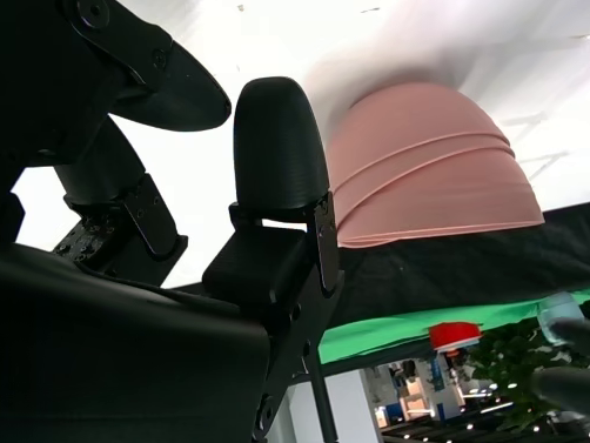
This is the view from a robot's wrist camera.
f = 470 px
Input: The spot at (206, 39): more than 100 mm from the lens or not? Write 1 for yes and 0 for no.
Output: 1
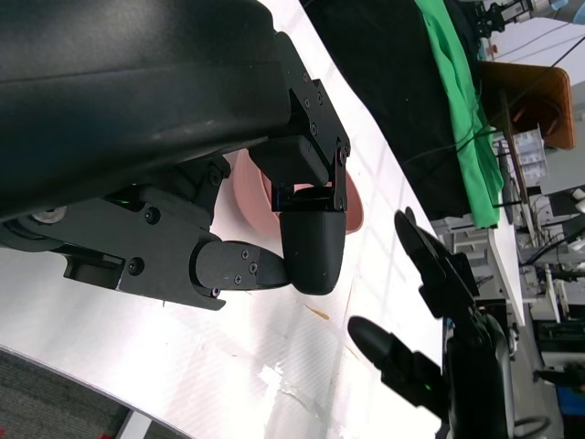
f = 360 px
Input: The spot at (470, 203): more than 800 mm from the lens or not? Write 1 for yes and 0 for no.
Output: 1
